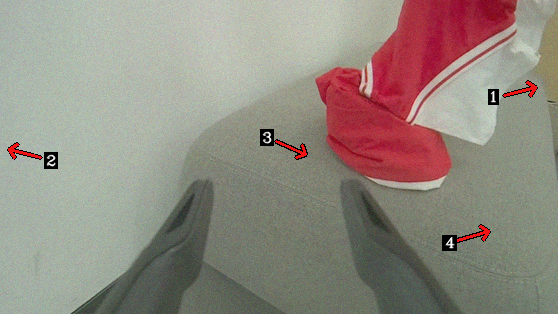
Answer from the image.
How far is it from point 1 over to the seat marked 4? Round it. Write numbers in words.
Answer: Seventy-six centimetres.
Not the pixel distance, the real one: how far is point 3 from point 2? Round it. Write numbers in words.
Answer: Forty-two centimetres.
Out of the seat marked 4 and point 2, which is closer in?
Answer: The seat marked 4.
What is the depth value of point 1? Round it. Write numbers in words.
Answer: Eighty-six centimetres.
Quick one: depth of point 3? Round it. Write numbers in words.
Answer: Forty-eight centimetres.
